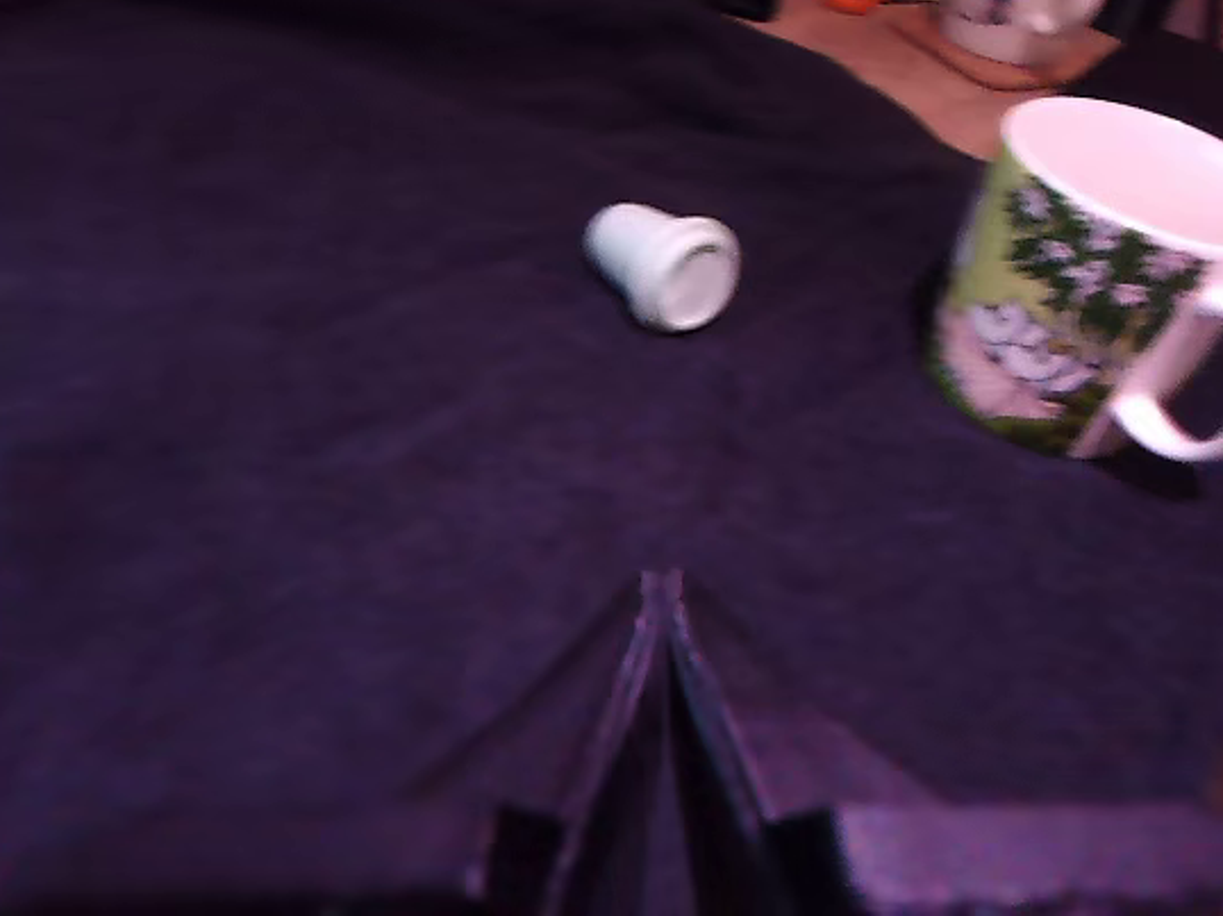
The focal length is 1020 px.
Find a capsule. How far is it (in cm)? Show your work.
Location: (664, 264)
Endpoints: (592, 257), (735, 284)
Size in the image = sqrt((735 - 592)**2 + (284 - 257)**2) = 146 px
Actual size ~ 4.7 cm
Distance from the camera = focal length * actual size / size in the image = 1020 * 4.7 / 146 = 32.8 cm
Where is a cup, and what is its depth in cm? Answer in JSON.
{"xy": [1103, 282], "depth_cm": 26.7}
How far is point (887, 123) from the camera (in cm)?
44.0
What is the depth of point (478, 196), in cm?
35.4
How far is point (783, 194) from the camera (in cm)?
38.7
